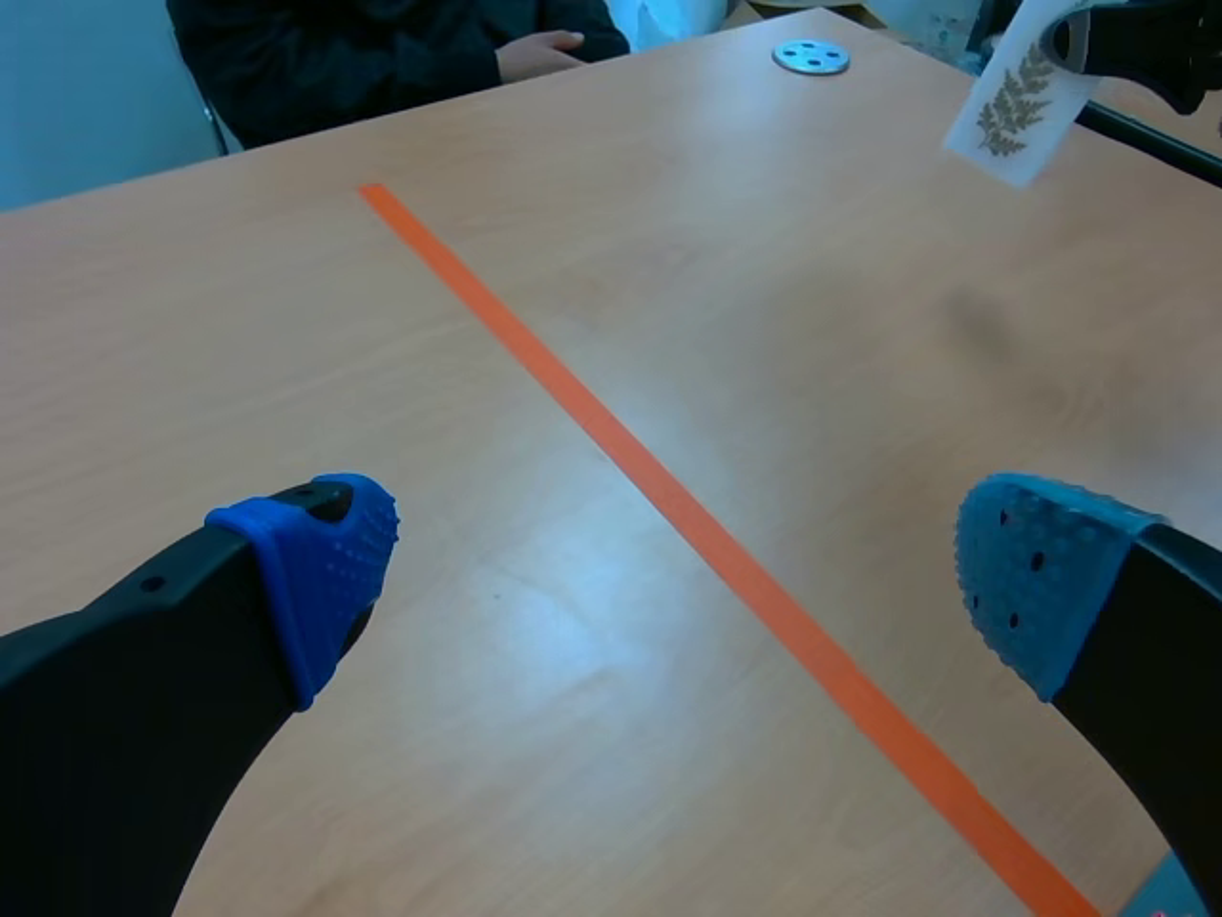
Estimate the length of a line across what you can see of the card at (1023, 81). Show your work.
Physical size ≈ 5.5 cm
Opposite edges: (989, 62), (1076, 113)
Size in pixels = √((1076 − 989)² + (113 − 62)²) = 101 px
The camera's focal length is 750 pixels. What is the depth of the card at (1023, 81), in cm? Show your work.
Distance = focal length × physical size ÷ size in pixels = 750 × 5.5 ÷ 101 = 40.8 cm
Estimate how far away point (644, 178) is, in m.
0.574
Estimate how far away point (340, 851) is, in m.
0.271
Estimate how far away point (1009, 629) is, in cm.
9.9
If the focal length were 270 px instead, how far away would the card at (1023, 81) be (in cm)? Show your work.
Distance = focal length × physical size ÷ size in pixels = 270 × 5.5 ÷ 101 = 14.7 cm
